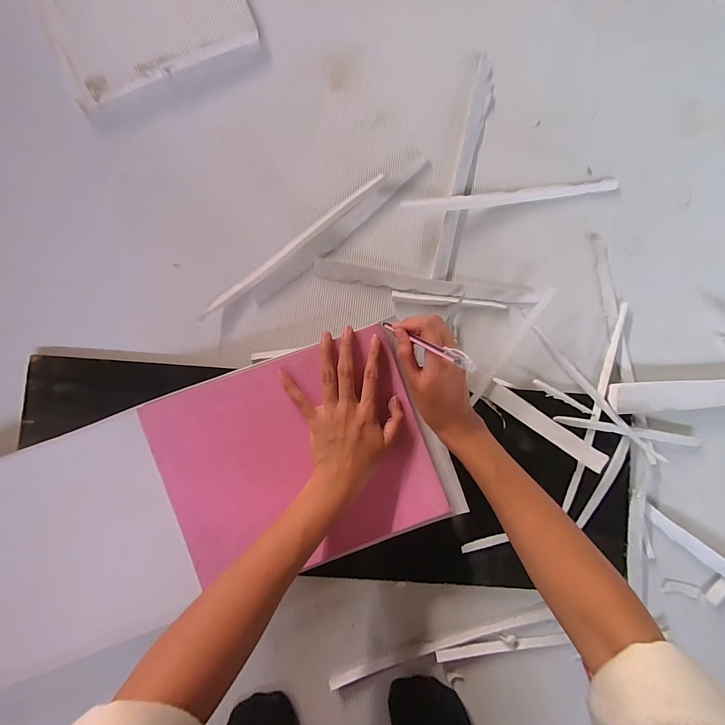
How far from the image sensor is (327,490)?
337mm

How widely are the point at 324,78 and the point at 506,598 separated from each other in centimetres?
65.7

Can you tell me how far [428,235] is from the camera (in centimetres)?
42.1

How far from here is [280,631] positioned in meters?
0.423

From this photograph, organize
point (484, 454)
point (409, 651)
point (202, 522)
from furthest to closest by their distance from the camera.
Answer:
point (409, 651)
point (202, 522)
point (484, 454)

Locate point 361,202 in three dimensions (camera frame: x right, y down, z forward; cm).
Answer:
(-0.2, -19.1, 42.2)

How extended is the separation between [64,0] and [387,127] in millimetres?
401

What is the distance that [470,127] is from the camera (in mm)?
424

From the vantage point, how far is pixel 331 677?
41.3 centimetres

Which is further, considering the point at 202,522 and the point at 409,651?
the point at 409,651

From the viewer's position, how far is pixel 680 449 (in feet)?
1.370

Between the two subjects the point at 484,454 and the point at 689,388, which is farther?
the point at 689,388

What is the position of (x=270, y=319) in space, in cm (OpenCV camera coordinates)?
(-11.1, -5.2, 42.8)

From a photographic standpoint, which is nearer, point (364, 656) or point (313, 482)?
point (313, 482)

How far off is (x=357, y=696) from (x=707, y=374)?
0.572 m

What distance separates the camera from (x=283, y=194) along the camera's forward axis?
44.9 centimetres

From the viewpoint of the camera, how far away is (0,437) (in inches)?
18.87

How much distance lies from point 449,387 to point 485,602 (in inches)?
10.85

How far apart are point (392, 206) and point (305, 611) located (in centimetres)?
49.6

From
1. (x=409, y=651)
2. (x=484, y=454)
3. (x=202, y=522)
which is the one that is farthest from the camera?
(x=409, y=651)

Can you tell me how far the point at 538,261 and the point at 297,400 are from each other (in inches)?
13.10

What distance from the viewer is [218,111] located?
16.75 inches

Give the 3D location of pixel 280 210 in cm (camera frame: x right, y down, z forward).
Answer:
(-10.5, -19.5, 45.3)
